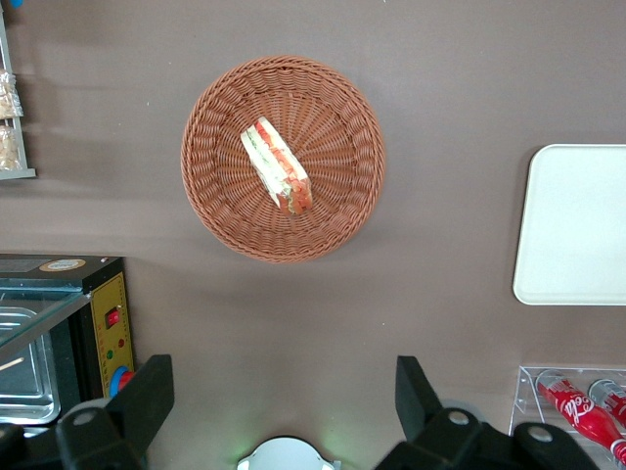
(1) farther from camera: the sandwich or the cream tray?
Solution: the cream tray
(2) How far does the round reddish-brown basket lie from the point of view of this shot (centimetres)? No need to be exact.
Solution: 59cm
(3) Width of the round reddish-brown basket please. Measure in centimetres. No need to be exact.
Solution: 29cm
